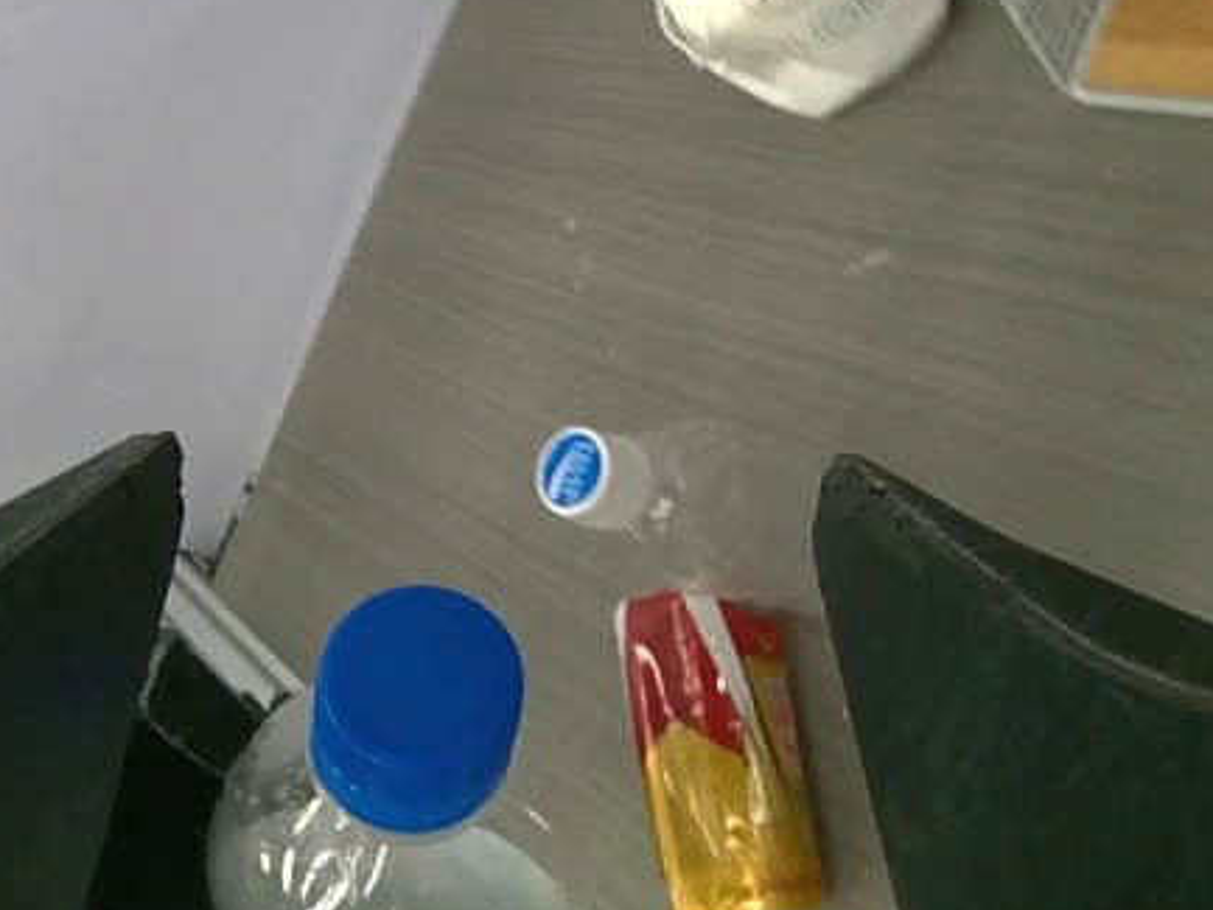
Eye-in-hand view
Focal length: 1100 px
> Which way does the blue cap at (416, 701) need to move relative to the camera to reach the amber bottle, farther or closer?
farther
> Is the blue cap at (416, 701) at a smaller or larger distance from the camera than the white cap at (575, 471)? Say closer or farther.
closer
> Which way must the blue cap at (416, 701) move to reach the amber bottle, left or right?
right
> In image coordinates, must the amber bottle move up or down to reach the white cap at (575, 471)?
up
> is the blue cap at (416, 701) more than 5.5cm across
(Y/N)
N
